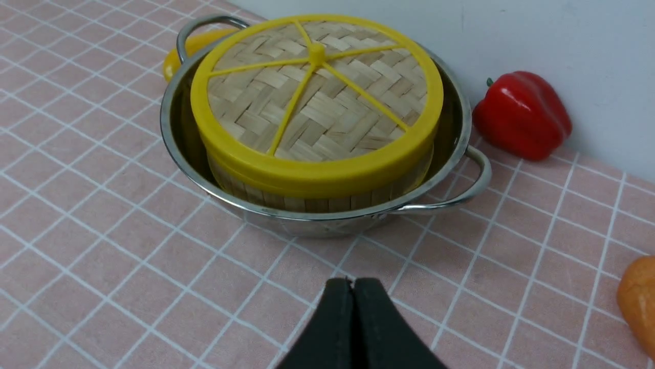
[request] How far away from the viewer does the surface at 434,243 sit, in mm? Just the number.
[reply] 423
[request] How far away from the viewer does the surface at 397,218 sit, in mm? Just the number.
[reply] 437
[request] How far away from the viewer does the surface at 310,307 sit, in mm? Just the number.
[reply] 378
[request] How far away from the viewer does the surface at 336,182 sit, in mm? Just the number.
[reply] 351
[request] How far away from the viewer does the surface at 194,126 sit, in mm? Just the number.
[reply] 429
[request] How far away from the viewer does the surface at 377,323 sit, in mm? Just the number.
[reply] 91
